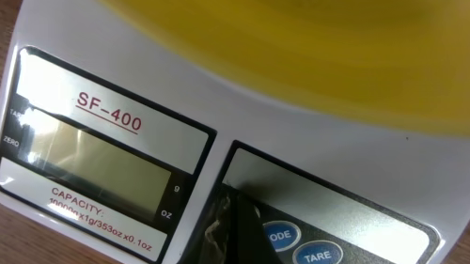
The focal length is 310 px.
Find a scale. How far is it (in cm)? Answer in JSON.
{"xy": [129, 135], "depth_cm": 9.8}
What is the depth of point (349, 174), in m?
0.091
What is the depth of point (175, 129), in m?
0.095
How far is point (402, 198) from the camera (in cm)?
9.0
